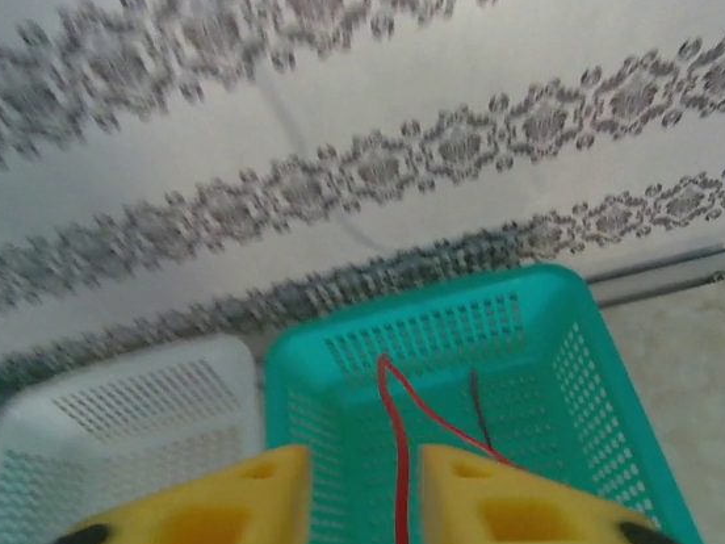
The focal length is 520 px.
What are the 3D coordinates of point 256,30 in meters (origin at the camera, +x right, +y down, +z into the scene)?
(-0.058, -0.133, 0.283)

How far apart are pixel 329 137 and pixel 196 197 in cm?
11.0

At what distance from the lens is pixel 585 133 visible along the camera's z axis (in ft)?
1.209

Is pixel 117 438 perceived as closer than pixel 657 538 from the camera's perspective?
No

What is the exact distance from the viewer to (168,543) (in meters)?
0.065

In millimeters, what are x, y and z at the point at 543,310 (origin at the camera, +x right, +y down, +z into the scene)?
(149, 32, 425)

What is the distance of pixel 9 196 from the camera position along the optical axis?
1.173 ft

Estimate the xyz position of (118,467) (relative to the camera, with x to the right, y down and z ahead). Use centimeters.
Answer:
(-25.2, 20.1, 52.8)

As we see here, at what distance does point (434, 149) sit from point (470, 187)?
0.174 feet

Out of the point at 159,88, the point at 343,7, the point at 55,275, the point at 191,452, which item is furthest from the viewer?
the point at 191,452

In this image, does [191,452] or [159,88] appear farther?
[191,452]

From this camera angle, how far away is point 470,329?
448mm

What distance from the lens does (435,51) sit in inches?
12.00

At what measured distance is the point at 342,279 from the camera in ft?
1.576

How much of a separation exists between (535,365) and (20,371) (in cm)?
53.3

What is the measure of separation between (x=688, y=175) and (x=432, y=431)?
30.3 centimetres

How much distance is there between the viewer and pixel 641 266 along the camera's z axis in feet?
1.680

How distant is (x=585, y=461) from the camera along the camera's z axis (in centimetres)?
40.6

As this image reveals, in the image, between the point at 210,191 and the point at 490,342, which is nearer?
the point at 210,191

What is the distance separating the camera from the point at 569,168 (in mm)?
395

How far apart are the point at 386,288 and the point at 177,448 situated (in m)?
0.267

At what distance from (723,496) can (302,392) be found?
1.096 ft

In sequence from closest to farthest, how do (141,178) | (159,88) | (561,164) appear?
(159,88)
(141,178)
(561,164)
